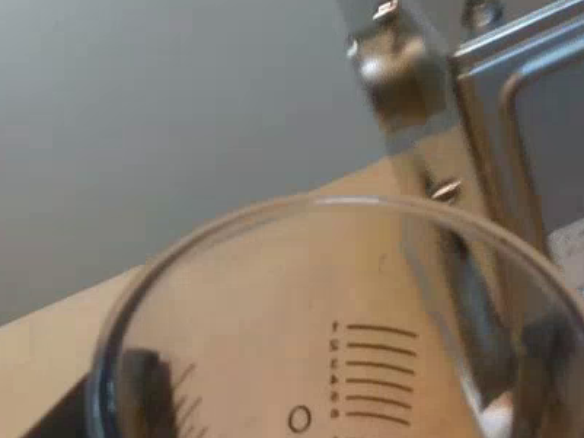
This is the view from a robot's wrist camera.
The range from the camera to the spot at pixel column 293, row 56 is 45.2 in.
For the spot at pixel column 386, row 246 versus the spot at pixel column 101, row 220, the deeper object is the spot at pixel column 101, row 220.
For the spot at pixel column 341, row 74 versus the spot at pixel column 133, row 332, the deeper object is the spot at pixel column 341, row 74.
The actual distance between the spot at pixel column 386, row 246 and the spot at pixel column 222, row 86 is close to 41.6 in.
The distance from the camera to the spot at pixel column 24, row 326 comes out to 28.8 in.
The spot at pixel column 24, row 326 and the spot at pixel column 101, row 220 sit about 20.0 in from each other.
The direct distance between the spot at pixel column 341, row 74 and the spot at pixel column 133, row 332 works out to 43.2 in.
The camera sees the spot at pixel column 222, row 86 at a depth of 45.4 in.
